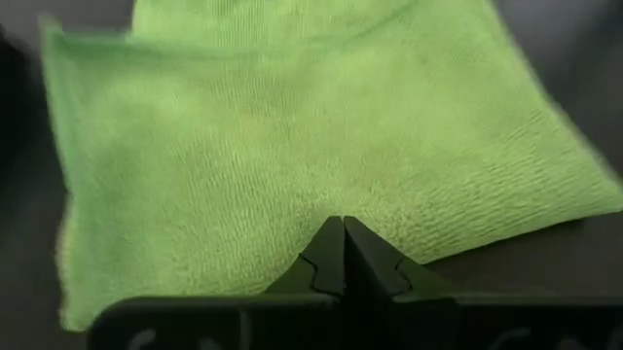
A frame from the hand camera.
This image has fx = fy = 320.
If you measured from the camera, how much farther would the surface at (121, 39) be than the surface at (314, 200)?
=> 35 mm
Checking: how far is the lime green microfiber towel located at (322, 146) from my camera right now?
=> 139 mm
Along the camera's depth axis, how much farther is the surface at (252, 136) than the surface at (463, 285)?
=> 27 mm
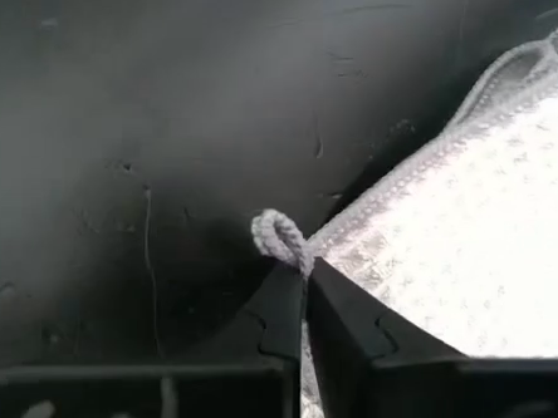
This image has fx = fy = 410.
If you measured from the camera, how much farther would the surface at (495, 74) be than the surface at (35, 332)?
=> 39 mm
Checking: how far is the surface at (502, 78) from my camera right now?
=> 128 mm
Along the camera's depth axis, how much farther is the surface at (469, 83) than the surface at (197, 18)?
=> 26 mm
